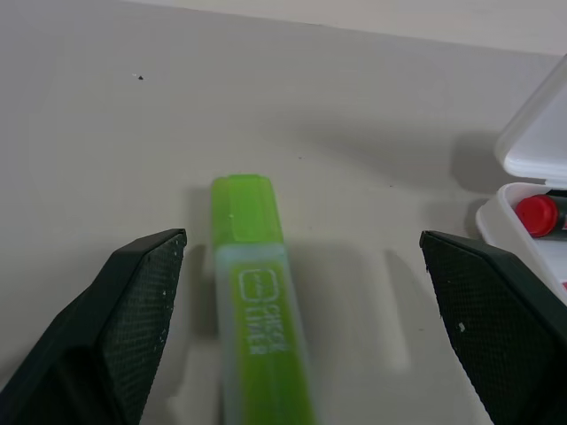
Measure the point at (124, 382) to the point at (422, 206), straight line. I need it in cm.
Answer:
Somewhere around 12.6 cm.
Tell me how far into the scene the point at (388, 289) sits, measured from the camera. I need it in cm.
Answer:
The point at (388, 289) sits about 11.8 cm away.
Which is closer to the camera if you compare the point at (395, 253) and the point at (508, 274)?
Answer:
Pretty sure it's the point at (508, 274).
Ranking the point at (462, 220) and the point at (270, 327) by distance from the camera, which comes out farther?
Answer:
The point at (462, 220) is more distant.
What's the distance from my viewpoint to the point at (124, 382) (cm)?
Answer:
Estimated at 6.2 cm.
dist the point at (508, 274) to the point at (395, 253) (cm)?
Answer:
Straight line: 6.0 cm.
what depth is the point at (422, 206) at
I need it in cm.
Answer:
The depth is 14.7 cm.
